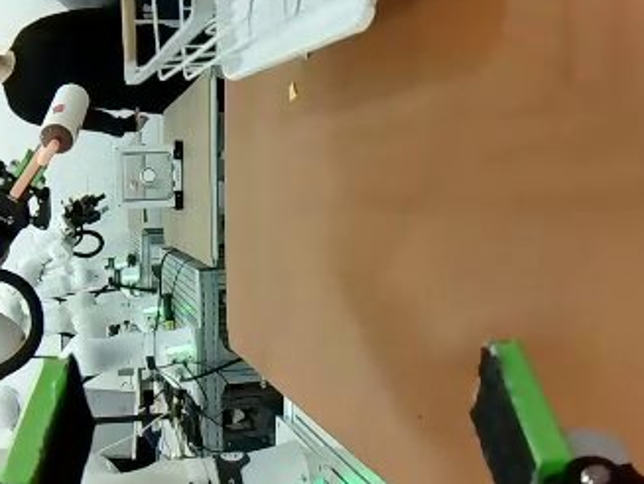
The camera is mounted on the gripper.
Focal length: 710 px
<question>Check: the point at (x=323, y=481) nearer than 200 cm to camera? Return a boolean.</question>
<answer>true</answer>
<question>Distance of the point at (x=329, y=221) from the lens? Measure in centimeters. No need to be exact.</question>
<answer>~78 cm</answer>
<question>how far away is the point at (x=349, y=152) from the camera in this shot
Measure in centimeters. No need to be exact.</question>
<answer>~72 cm</answer>
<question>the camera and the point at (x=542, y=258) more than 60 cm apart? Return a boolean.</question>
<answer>false</answer>
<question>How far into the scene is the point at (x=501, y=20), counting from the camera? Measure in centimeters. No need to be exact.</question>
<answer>~46 cm</answer>
